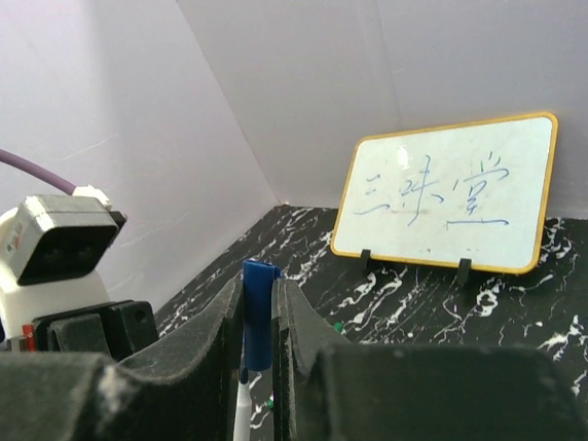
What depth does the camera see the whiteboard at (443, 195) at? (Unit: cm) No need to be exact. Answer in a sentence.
The distance between the lens and the whiteboard at (443, 195) is 56 cm.
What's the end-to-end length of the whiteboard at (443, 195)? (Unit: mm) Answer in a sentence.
Physically, the whiteboard at (443, 195) is about 295 mm in length.
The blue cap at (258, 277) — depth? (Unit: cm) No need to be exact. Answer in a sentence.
Relative to the camera, the blue cap at (258, 277) sits at a depth of 14 cm.
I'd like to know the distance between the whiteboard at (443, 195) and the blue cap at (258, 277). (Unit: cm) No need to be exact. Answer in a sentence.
The 3D distance between the whiteboard at (443, 195) and the blue cap at (258, 277) comes to 48 cm.
